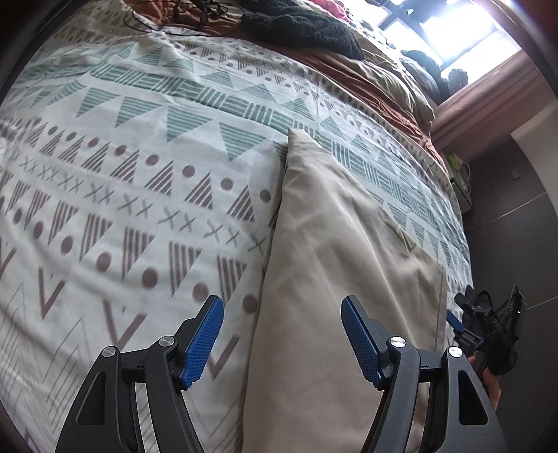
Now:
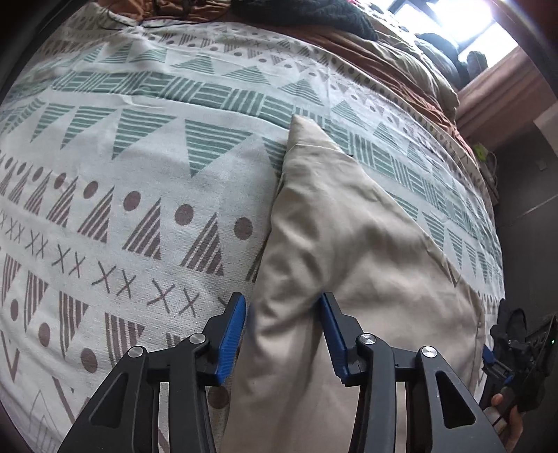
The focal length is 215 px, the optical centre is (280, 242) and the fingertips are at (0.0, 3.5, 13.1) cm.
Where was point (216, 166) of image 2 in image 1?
[245, 157]
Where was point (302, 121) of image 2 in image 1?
[297, 132]
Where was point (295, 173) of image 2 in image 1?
[296, 166]
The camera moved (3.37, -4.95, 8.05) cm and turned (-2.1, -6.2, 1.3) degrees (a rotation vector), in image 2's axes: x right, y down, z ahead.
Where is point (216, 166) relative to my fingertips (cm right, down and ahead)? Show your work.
In image 1: (245, 157)
Lens distortion: small
Without the rotation = (245, 157) rotated by (2.1, 6.2, -1.3) degrees = (266, 149)
Shift in x = 266 - 216 = 50 px
Pixels from centre = 266 - 280 = -14 px
Depth = (focal length * move right - pixels from centre * move ahead) / shift = (215 * 3.37 - (-14) * 8.05) / 50 = (724.55 - (-112.7)) / 50 = 837.25 / 50 = 16.7 cm
Right of the camera: about -5.3 cm
Down from the camera: about -6.4 cm
Offset = (right, down, depth) - fingertips = (-5.3, -6.4, 16.7) - (0.0, 3.5, 13.1) = (-5.3, -9.9, 3.6) cm
If I closed now, would that point be between the fingertips? no
